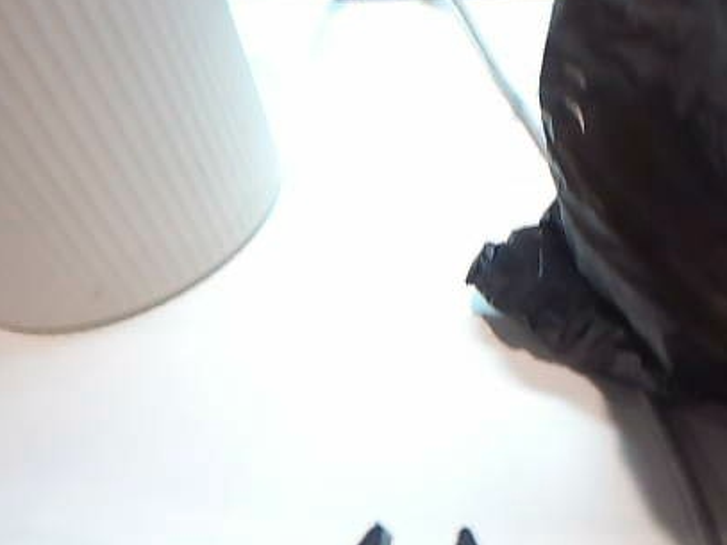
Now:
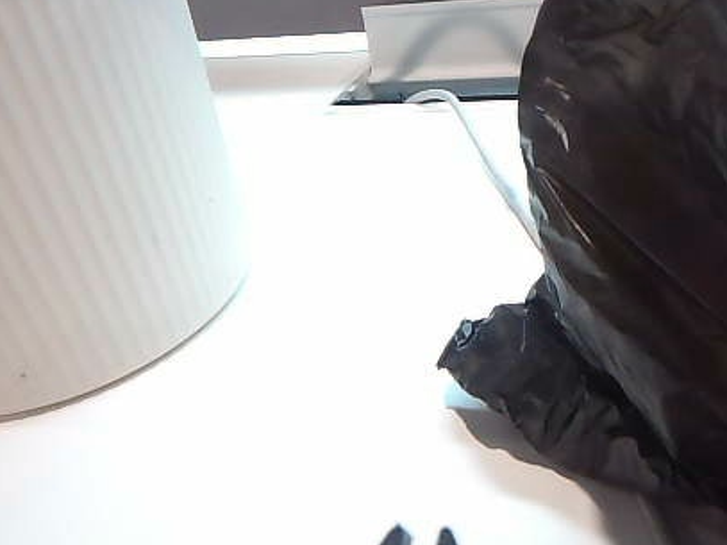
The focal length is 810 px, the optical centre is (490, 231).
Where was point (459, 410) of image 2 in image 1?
[485, 316]
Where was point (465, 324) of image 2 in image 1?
[487, 247]
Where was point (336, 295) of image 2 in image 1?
[364, 207]
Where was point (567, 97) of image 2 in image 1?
[584, 84]
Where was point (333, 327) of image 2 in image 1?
[365, 239]
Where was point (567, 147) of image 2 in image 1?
[583, 129]
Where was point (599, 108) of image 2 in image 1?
[611, 97]
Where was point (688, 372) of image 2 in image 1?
[684, 315]
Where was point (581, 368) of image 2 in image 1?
[592, 294]
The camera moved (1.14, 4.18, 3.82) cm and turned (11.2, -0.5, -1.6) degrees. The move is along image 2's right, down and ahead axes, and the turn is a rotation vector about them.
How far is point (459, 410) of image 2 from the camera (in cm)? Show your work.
Same point in image 1: (485, 316)
Lens distortion: small
With the camera's turn undone = (485, 316) rotated by (-11.2, 0.5, 1.6) degrees = (487, 481)
Disparity in y = 481 - 410 = 71 px
Pixels from centre = 481 - 231 = 250 px
Depth = (focal length * move down - pixels from centre * move ahead) / disparity = (810 * 4.18 - 250 * 3.82) / 71 = (3385.8 - 955) / 71 = 2430.8 / 71 = 34.2 cm
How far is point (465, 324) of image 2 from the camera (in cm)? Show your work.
Same point in image 1: (487, 247)
Lens distortion: small
With the camera's turn undone = (487, 247) rotated by (-11.2, 0.5, 1.6) degrees = (491, 408)
Disparity in y = 408 - 324 = 84 px
Pixels from centre = 408 - 231 = 177 px
Depth = (focal length * move down - pixels from centre * move ahead) / disparity = (810 * 4.18 - 177 * 3.82) / 84 = (3385.8 - 676.14) / 84 = 2709.66 / 84 = 32.3 cm
